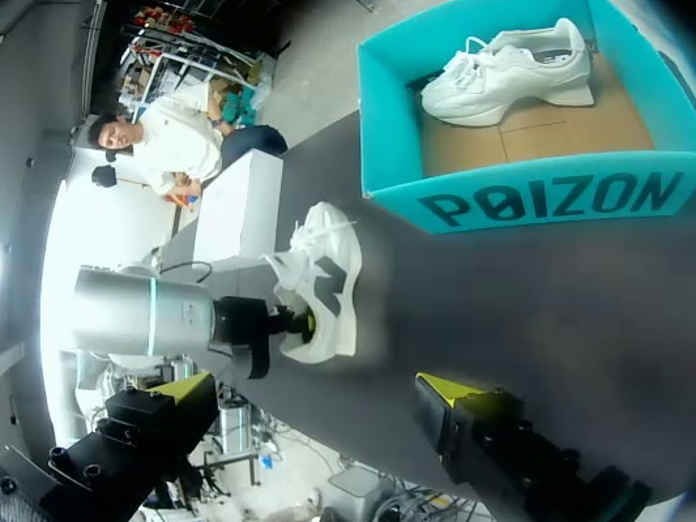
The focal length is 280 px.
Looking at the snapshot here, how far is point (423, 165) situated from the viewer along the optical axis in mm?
408

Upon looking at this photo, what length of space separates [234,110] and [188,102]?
1696 millimetres

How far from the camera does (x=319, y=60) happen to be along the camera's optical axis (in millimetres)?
2109

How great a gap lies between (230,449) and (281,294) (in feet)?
6.736

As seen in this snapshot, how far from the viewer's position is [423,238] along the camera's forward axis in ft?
1.339

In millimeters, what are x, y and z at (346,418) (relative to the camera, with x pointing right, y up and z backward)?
(3, -285, -445)

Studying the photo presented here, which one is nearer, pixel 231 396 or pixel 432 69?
pixel 432 69

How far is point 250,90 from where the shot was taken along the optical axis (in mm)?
2777

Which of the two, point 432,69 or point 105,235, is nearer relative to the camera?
point 432,69

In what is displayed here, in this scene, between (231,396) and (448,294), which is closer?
(448,294)

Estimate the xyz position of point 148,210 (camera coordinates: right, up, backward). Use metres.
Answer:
(-3.298, 0.910, -3.685)

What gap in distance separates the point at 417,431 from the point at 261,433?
197.3cm

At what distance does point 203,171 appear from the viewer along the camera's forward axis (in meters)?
1.395

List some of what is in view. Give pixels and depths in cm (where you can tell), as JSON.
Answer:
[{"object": "box", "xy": [538, 197], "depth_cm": 22.4}, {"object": "held shoe", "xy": [329, 283], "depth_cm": 44.9}, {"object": "boxed shoe", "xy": [511, 72]}, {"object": "white carton", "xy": [237, 202], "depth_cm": 65.2}]

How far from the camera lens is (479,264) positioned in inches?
13.51

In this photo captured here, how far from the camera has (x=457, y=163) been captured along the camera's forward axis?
37.3cm

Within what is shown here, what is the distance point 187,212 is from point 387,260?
4.674m

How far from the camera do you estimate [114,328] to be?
20.8 cm
